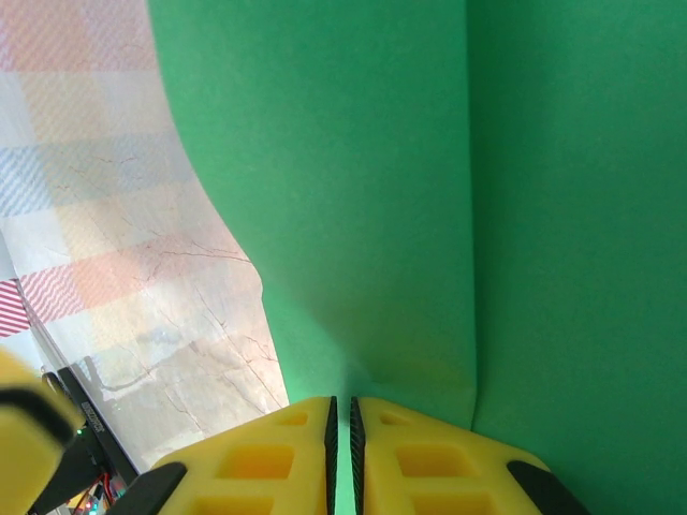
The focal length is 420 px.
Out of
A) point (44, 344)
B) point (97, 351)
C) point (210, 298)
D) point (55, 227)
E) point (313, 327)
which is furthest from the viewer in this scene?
point (44, 344)

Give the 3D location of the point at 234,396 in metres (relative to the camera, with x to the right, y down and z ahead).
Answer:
(-0.036, 0.047, 0.144)

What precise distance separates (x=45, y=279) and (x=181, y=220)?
0.325 metres

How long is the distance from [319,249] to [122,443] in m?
0.356

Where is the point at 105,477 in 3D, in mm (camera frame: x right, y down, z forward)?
(-215, 202, 386)

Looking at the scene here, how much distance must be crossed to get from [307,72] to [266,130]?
0.018 metres

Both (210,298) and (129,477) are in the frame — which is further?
(129,477)

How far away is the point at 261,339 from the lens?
4.65 inches

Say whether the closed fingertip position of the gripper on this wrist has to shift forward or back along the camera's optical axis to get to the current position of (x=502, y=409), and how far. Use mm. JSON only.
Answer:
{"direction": "back", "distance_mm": 26}

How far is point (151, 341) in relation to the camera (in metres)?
0.196

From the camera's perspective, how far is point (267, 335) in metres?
0.115

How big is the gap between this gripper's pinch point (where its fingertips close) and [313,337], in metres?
0.019

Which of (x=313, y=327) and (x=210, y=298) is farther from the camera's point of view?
(x=210, y=298)

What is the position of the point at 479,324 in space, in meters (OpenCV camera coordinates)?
(0.022, 0.010, 0.066)

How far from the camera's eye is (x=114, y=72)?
13.3cm

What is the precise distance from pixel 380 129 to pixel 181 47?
6.3cm

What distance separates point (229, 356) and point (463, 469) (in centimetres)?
9.1

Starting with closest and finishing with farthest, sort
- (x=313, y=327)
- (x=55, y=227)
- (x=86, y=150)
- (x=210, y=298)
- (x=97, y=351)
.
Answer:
1. (x=313, y=327)
2. (x=210, y=298)
3. (x=86, y=150)
4. (x=55, y=227)
5. (x=97, y=351)

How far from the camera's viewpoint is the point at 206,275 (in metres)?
0.131

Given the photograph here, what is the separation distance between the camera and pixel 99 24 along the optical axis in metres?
0.130

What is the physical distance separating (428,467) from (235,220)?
72 millimetres

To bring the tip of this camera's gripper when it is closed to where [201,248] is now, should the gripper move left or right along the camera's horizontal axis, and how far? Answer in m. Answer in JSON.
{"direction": "left", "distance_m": 0.043}

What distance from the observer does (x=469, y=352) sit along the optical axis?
6.8 centimetres

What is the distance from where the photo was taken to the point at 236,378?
0.139 metres

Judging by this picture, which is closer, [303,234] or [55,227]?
[303,234]

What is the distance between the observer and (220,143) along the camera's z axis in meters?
0.102

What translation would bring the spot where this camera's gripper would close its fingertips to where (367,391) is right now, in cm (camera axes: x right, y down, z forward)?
(0.5, -0.7, -0.2)
